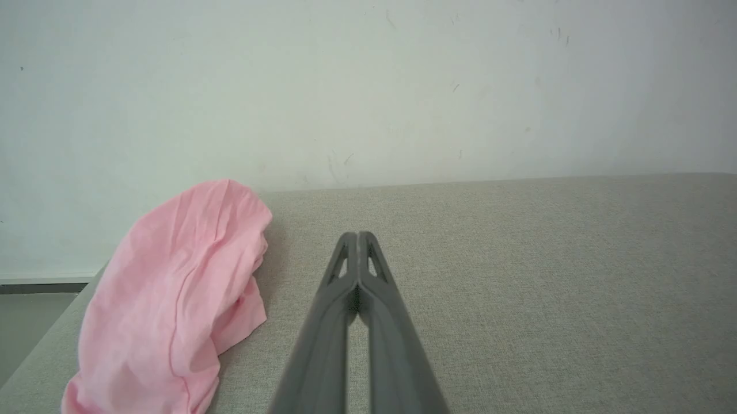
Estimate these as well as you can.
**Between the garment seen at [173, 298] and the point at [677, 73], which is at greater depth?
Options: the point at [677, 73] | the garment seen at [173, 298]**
the point at [677, 73]

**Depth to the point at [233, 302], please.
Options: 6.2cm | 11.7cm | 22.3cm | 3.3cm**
22.3cm

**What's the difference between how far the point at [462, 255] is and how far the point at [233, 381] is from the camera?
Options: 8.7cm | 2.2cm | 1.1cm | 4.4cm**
8.7cm

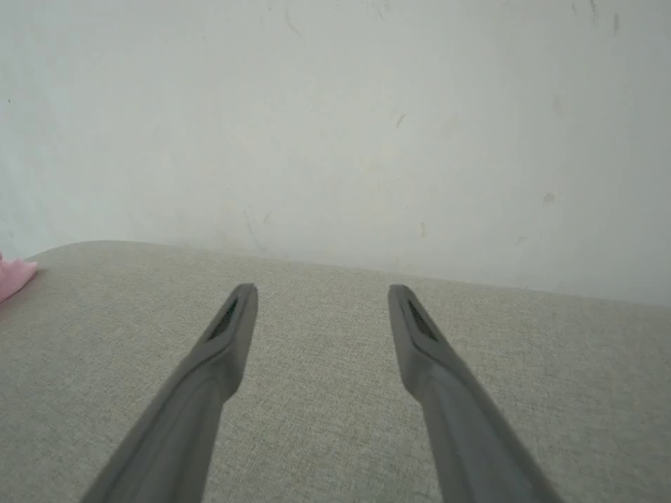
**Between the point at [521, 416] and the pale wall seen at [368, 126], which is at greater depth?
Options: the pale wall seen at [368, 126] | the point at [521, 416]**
the pale wall seen at [368, 126]

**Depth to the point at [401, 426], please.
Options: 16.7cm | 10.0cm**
16.7cm

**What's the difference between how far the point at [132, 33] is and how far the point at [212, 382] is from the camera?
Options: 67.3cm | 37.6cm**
37.6cm

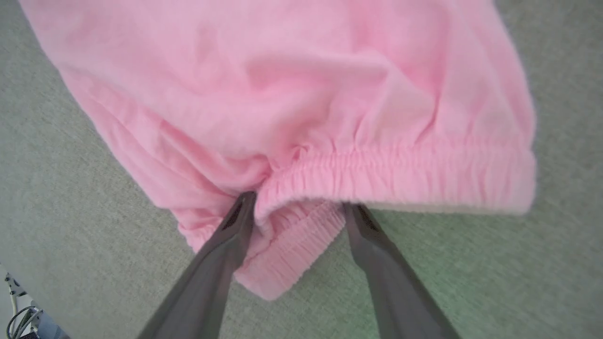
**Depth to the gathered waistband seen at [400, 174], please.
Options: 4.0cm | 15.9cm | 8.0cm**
8.0cm

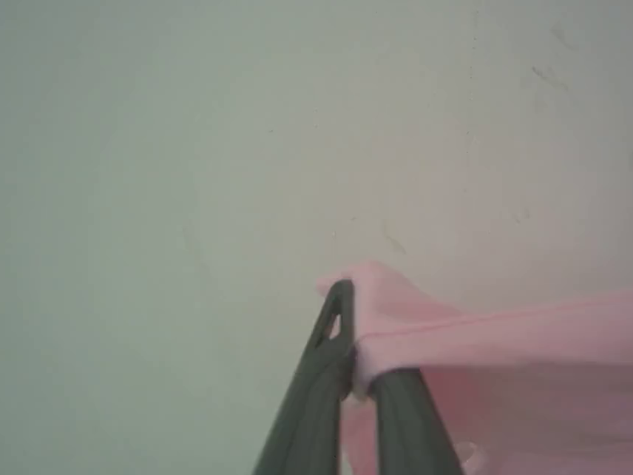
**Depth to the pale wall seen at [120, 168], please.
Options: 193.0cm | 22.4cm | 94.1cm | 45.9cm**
22.4cm

